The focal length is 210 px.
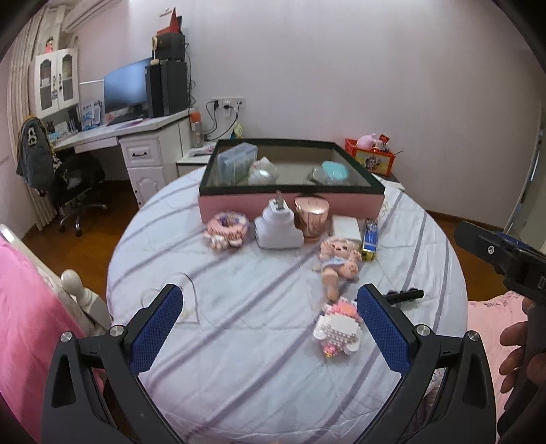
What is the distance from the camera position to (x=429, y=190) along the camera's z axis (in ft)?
5.000

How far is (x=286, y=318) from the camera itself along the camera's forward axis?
0.187 meters

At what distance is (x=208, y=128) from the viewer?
1.422 meters

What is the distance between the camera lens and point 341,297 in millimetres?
190

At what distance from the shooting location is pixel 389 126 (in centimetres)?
128.4

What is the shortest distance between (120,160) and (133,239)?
2.005m

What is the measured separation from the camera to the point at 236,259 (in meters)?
0.243

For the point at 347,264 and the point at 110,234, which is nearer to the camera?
the point at 347,264

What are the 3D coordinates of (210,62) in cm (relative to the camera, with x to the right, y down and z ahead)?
(-43.4, -113.1, 112.1)

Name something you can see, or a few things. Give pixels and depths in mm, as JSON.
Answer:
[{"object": "copper jar", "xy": [311, 215], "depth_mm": 255}, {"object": "brick toy", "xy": [338, 330], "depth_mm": 153}, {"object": "white charger", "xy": [278, 225], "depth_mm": 246}]

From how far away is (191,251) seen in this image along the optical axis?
0.807ft

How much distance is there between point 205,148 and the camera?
4.465 feet

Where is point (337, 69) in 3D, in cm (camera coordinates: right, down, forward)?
(44.1, -103.3, 110.2)

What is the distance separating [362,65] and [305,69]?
40.8 cm

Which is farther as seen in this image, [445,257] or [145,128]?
[145,128]

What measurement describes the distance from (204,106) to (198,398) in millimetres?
1626

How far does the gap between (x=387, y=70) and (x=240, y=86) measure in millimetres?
1062

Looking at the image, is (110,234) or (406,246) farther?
(110,234)
